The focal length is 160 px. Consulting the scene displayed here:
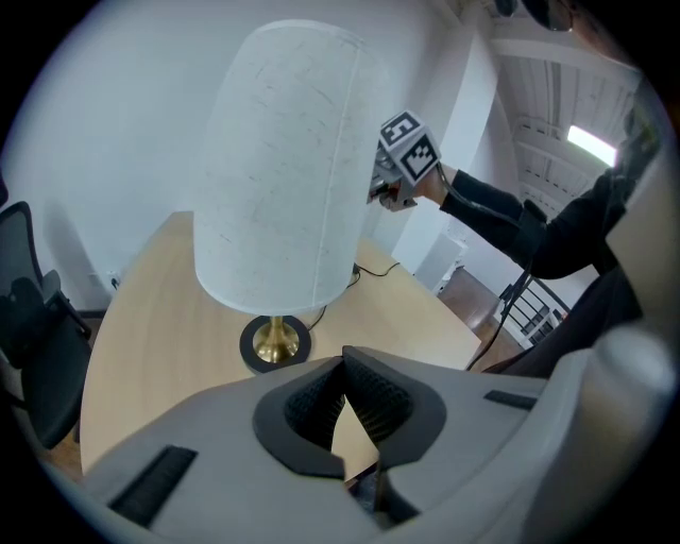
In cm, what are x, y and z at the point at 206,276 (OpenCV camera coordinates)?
(-9.4, 0.5, 9.2)

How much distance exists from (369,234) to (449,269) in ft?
3.113

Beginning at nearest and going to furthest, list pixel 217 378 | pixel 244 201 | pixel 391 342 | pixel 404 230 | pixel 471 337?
pixel 244 201 < pixel 217 378 < pixel 391 342 < pixel 471 337 < pixel 404 230

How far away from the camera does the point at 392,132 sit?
16.4cm

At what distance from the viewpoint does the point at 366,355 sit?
0.094 metres

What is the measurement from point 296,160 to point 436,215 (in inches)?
56.35

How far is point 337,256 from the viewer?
11.1cm

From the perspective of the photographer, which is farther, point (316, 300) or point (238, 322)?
point (238, 322)

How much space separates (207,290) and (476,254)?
4648mm

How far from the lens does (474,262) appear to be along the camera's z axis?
10.821 ft

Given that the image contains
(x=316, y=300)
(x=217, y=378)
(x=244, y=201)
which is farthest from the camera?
(x=217, y=378)

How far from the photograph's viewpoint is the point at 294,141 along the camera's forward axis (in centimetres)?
6.3

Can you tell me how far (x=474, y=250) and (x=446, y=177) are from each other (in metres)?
4.311

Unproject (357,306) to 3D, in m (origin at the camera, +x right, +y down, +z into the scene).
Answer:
(0.045, 0.104, 0.434)

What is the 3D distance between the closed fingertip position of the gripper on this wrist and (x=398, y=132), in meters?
0.239

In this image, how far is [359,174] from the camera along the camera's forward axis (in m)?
0.092

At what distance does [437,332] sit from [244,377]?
0.501m

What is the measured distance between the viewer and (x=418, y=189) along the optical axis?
0.249 m

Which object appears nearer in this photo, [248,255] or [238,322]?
[248,255]

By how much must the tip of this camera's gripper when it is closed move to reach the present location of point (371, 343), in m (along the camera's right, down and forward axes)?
(0.062, 0.119, 0.236)

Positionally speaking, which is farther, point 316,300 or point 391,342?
point 391,342

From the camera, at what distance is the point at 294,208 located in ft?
0.261

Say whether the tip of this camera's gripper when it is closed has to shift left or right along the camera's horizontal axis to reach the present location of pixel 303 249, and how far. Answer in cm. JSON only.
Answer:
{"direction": "left", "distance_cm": 3.0}

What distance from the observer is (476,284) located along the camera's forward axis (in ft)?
10.142

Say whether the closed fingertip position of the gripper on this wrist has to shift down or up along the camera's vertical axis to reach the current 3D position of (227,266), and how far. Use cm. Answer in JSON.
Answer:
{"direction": "up", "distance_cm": 5.5}

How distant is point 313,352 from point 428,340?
316 mm

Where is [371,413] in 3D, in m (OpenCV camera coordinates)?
(0.018, 0.085, 0.074)
